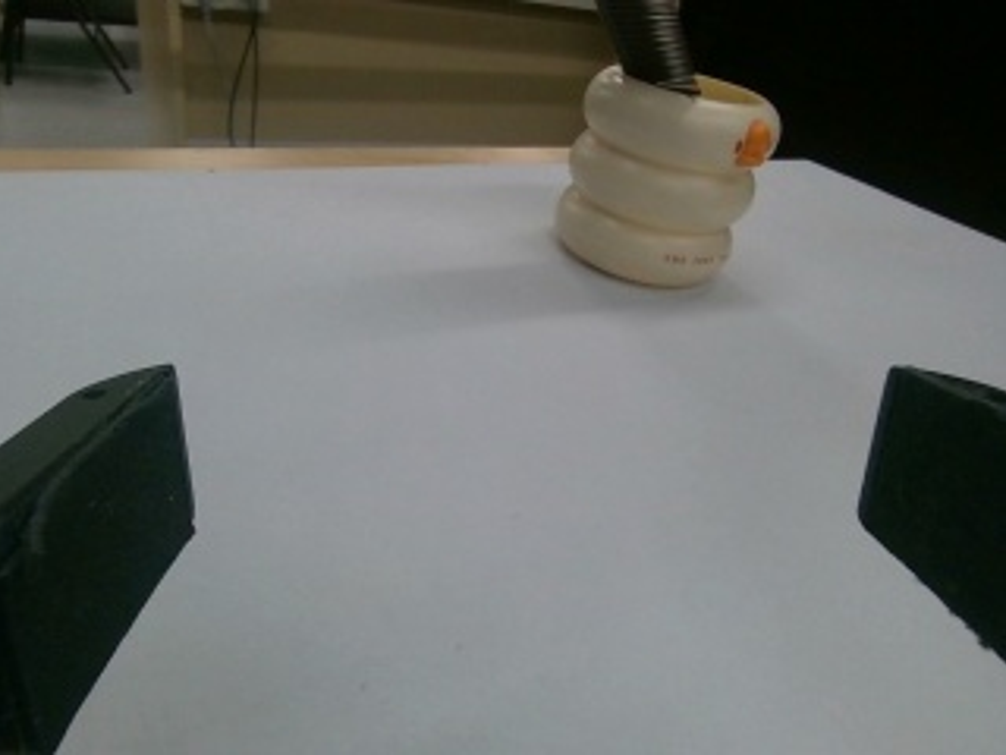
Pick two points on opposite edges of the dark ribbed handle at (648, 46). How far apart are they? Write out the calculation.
Physical size ~ 3.0 cm
Endpoints: (620, 54), (684, 38)
Size in pixels = sqrt((684 - 620)**2 + (54 - 38)**2) = 66 px
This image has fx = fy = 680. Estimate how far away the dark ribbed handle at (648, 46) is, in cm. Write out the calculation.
Depth = focal length * physical size / size in pixels = 680 * 3.0 / 66 = 30.9 cm
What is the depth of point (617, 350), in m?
0.322
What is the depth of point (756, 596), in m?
0.211
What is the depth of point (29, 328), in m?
0.263
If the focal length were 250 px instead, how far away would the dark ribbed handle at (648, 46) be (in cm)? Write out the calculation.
Depth = focal length * physical size / size in pixels = 250 * 3.0 / 66 = 11.4 cm
